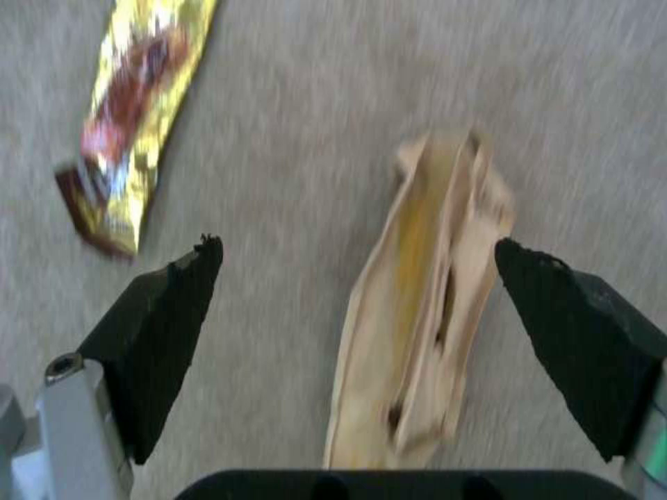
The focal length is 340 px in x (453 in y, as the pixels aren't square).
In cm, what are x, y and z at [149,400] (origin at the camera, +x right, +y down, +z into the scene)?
(-4.3, 2.6, 7.9)

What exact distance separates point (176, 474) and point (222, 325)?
0.087 m

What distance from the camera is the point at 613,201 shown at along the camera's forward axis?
0.236 metres

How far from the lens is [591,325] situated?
83 mm

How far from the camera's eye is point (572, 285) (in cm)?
8.9

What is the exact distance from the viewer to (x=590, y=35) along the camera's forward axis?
244 millimetres

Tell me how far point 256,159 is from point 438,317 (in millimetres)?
156

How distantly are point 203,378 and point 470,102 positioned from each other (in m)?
0.247

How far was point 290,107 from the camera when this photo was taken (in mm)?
255

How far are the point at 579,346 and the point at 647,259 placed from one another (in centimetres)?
21.1

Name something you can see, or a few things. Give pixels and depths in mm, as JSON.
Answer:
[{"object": "crumpled brown paper", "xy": [417, 305], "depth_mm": 188}]

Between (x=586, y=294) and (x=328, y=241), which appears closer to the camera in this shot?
(x=586, y=294)

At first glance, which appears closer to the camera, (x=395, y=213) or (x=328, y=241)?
(x=395, y=213)

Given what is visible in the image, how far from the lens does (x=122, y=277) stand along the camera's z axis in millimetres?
255

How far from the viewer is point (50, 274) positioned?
259 mm

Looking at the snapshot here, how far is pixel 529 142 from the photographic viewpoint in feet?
0.795

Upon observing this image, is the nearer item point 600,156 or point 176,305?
point 176,305

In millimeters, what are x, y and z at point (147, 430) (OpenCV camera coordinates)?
(-43, 31, 78)
